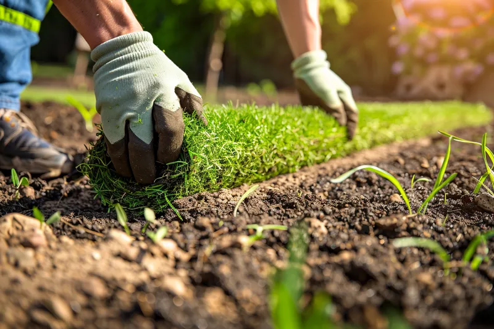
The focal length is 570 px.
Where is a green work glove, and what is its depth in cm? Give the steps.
Pixel: (141, 104)
Endpoints: (130, 33), (154, 180)
Span in pixels = √((154 − 130)² + (180 − 33)²) = 149 px
Real span ≈ 18.8 cm
Depth = focal length × real span / span in pixels = 570 × 18.8 / 149 = 71.9 cm
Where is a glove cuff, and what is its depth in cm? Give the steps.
Pixel: (121, 47)
Endpoints: (91, 58), (152, 36)
Span in pixels = √((152 − 91)² + (58 − 36)²) = 65 px
Real span ≈ 8.3 cm
Depth = focal length × real span / span in pixels = 570 × 8.3 / 65 = 72.8 cm
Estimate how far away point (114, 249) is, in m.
0.56
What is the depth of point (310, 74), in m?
1.07
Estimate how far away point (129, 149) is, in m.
0.71
